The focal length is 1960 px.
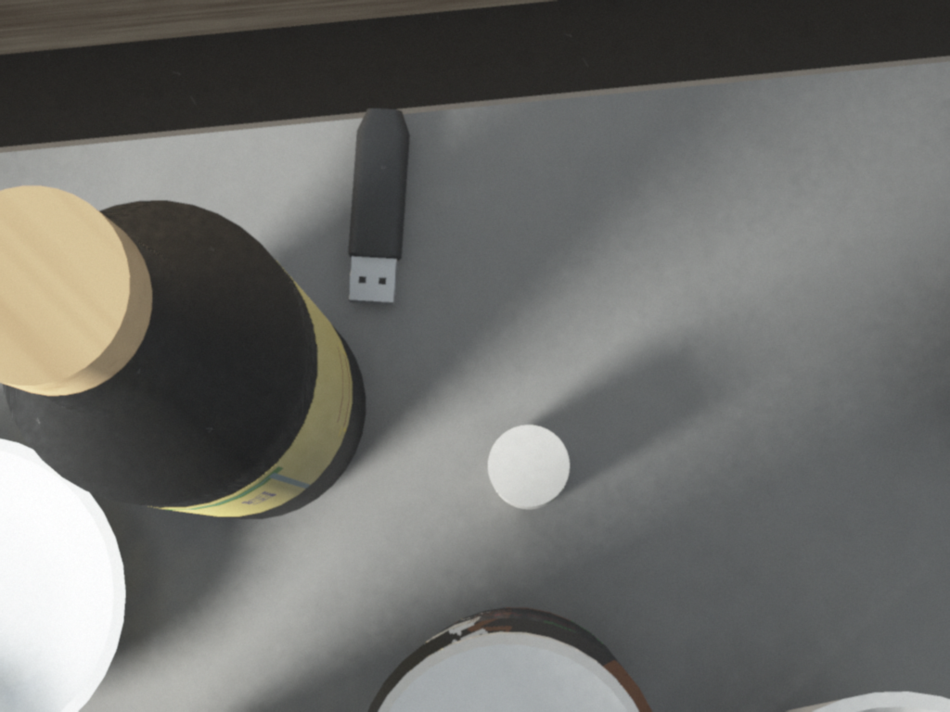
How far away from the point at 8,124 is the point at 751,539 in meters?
0.816

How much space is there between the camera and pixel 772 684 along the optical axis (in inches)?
20.04

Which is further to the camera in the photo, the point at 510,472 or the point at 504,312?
the point at 504,312

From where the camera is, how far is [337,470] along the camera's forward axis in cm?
50.2

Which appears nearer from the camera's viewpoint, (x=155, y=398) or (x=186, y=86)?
(x=155, y=398)

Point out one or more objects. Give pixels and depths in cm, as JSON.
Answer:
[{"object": "cap", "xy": [529, 466], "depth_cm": 48.9}, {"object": "bottle", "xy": [170, 358], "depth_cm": 33.0}]

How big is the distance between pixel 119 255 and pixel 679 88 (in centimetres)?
26.4

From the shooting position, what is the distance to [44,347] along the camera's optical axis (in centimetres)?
29.0

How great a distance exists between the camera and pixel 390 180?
518 millimetres

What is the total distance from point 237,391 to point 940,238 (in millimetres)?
233

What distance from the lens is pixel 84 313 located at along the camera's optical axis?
0.290 m

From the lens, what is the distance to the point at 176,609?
516mm

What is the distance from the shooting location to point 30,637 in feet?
1.681

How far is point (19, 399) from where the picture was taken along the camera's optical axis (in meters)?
0.366

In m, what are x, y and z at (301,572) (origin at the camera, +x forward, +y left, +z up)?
(0.516, 0.045, -0.057)

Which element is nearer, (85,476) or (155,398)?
(155,398)

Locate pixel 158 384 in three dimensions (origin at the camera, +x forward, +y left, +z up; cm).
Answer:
(33.3, 5.4, -0.5)
